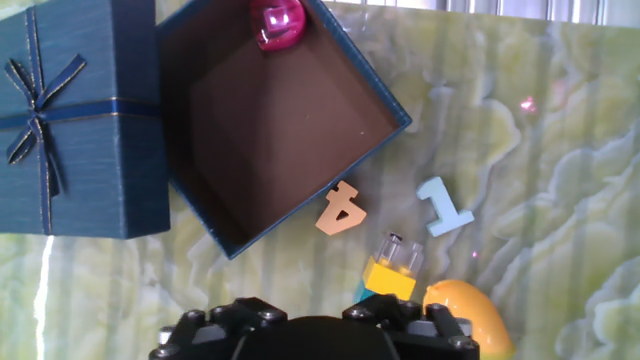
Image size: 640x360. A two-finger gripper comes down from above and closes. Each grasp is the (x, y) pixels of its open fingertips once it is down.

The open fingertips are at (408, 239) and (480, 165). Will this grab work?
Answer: No

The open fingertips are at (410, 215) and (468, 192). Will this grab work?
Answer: Yes

